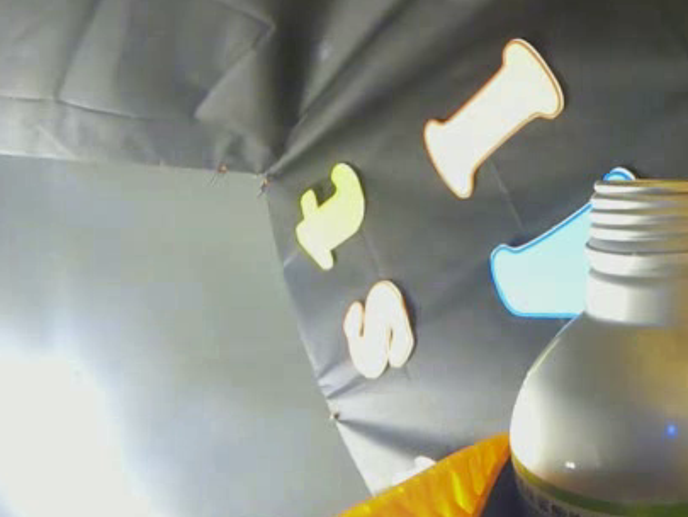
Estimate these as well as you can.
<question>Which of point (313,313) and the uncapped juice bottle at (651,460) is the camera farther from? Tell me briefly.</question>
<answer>Point (313,313) is deeper.</answer>
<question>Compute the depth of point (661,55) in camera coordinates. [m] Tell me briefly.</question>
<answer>0.568m from the camera.</answer>
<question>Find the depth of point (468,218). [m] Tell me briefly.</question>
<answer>The camera is 0.868m from point (468,218).</answer>
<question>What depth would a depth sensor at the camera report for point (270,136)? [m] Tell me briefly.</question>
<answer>That's 1.420m.</answer>
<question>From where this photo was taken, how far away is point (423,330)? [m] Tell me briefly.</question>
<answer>Looks like 0.969m.</answer>
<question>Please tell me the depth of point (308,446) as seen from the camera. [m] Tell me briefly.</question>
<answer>Close to 1.247m.</answer>
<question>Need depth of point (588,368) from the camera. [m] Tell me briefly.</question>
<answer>The depth is 0.097m.</answer>
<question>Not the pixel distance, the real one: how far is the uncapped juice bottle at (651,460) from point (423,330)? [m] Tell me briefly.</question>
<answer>About 0.896m, straight-line.</answer>
